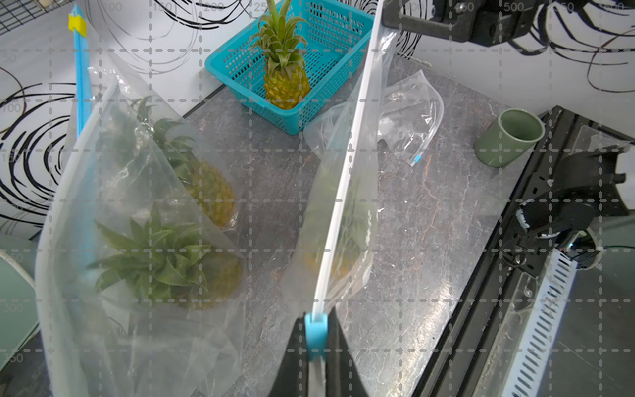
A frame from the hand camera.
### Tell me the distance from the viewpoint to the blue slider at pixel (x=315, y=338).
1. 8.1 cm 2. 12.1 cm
1

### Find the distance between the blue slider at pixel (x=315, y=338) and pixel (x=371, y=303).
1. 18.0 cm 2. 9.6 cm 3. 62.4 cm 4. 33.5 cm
4

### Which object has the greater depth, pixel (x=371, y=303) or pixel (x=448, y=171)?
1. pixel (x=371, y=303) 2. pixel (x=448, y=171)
2

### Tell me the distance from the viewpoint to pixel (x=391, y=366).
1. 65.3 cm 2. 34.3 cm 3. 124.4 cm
2

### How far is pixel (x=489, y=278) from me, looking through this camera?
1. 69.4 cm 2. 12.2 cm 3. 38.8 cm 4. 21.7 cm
3

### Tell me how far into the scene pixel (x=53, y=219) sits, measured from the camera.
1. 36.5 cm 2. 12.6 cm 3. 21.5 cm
2

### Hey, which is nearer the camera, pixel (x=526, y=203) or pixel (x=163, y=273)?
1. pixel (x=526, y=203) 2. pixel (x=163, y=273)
2

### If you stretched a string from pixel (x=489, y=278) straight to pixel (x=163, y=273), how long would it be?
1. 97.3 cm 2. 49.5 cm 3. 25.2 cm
2

